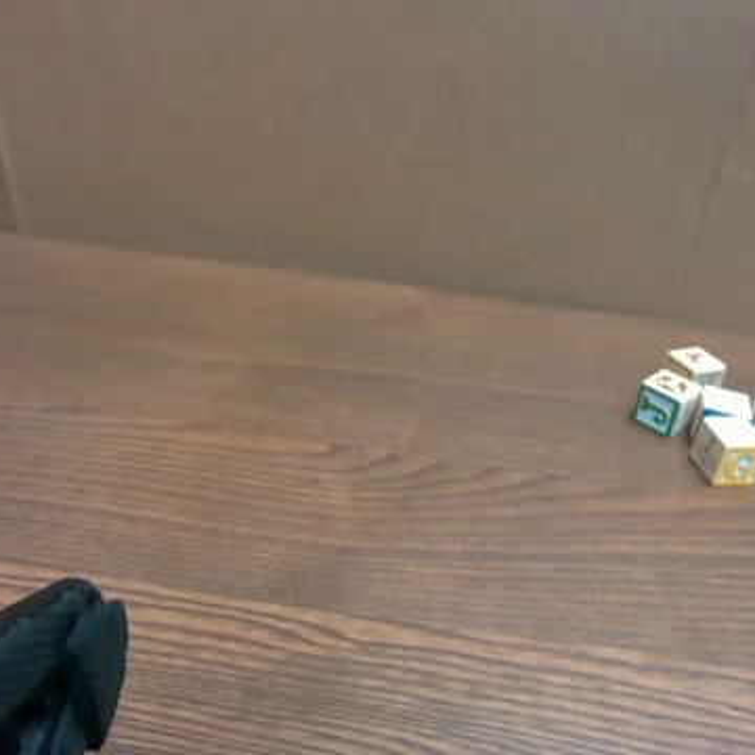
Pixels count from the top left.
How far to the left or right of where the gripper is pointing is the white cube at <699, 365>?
18.2 centimeters to the right.

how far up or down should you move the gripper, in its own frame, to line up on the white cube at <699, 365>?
12.8 centimeters down.

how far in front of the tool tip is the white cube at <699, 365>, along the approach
36.1 centimeters.

